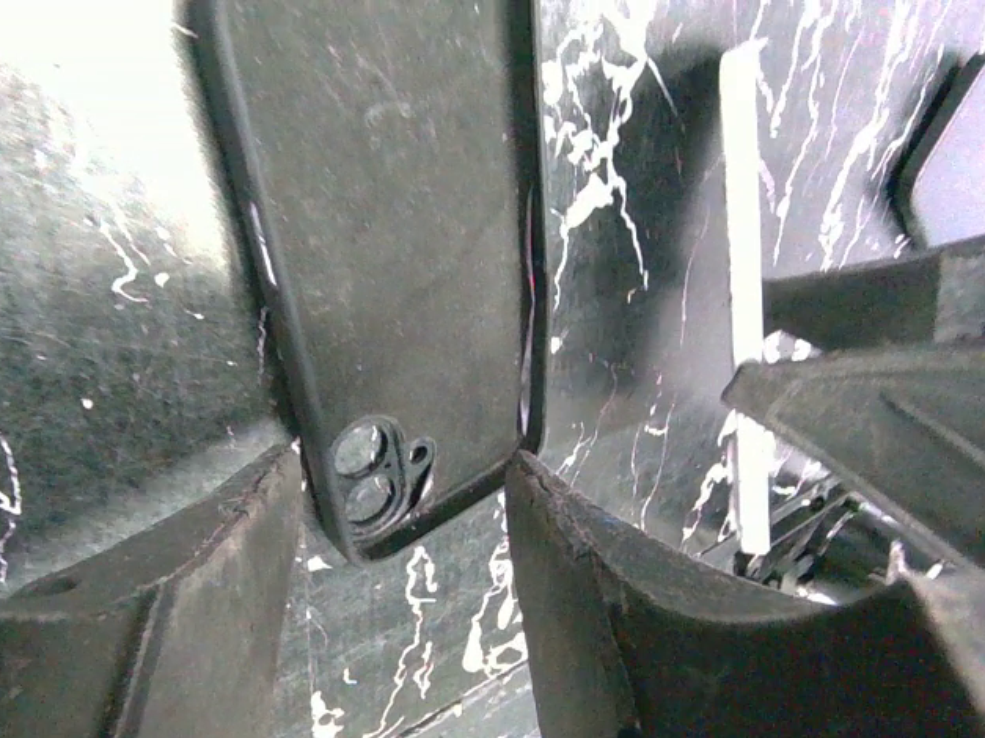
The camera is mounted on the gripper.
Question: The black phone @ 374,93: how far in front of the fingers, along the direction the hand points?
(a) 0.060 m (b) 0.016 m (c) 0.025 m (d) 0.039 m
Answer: a

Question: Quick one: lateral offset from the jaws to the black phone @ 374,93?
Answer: 0.005 m to the left.

